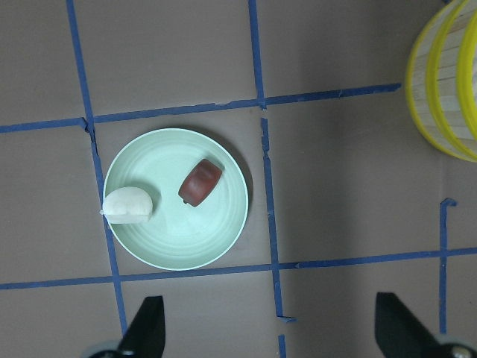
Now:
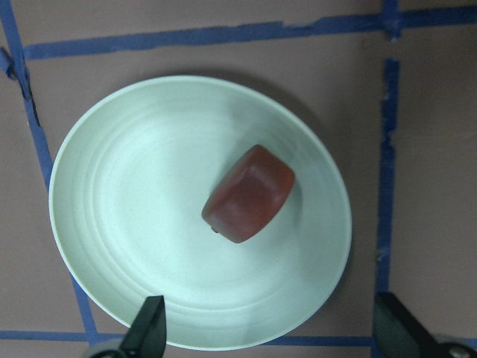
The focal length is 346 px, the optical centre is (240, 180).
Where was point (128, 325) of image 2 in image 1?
[139, 257]
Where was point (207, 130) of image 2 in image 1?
[178, 153]
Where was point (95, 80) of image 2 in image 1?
[126, 133]
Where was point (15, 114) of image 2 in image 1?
[86, 151]
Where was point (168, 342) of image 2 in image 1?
[160, 266]
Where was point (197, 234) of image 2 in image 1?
[175, 206]
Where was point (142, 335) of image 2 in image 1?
on the gripper
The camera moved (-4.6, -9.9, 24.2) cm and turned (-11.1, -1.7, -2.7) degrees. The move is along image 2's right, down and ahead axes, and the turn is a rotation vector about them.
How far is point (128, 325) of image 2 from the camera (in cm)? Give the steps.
Match in image 1: (139, 257)
Lens distortion: small
With the camera's turn undone = (139, 257) rotated by (11.1, 1.7, 2.7) degrees = (150, 184)
Shift in y = 184 − 325 = -141 px
Pixels from centre = 184 − 180 = 4 px
Depth = (focal length × move down − pixels from centre × move ahead) ÷ shift = (346 × (-9.9) − 4 × 24.2) ÷ (-141) = (-3425.4 − 96.8) ÷ (-141) = -3522.2 ÷ (-141) = 25.0 cm
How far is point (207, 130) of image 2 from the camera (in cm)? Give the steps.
Match in image 1: (178, 153)
Lens distortion: small
With the camera's turn undone = (178, 153) rotated by (11.1, 1.7, 2.7) degrees = (190, 81)
Shift in y = 81 − 130 = -49 px
Pixels from centre = 81 − 180 = -99 px
Depth = (focal length × move down − pixels from centre × move ahead) ÷ shift = (346 × (-9.9) − (-99) × 24.2) ÷ (-49) = (-3425.4 − (-2395.8)) ÷ (-49) = -1029.6 ÷ (-49) = 21.0 cm
